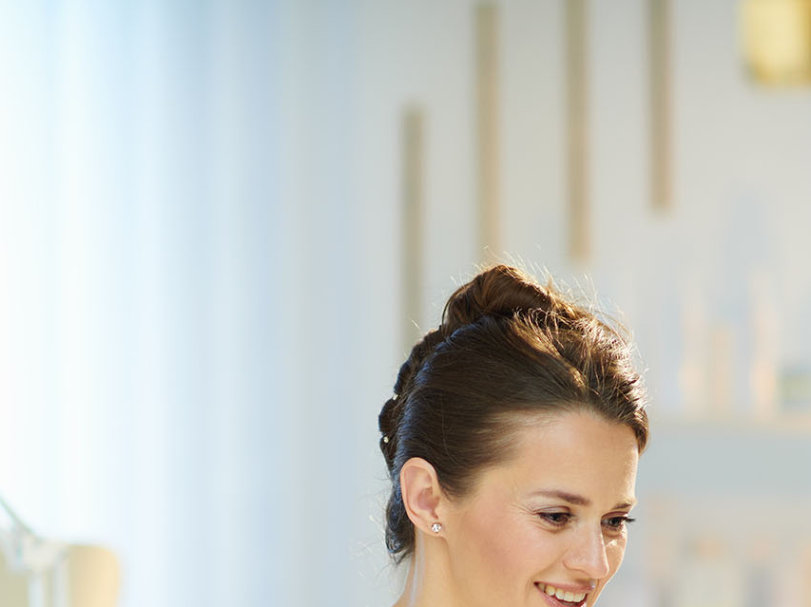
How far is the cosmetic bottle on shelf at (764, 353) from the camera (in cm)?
538.2
